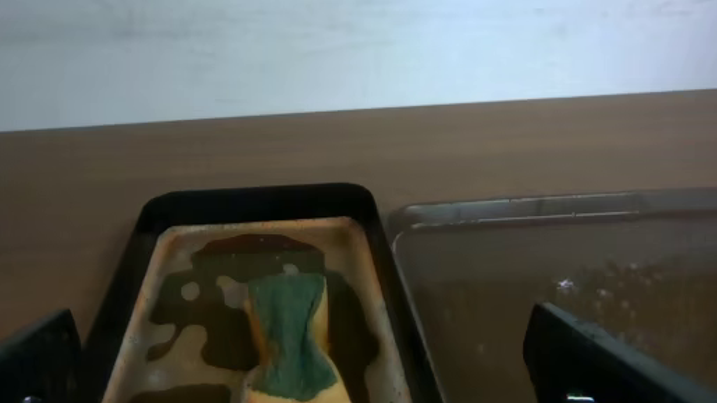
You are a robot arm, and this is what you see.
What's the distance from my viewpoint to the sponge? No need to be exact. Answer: about 243 mm
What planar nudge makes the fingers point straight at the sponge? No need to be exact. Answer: 4 mm to the left and 141 mm down
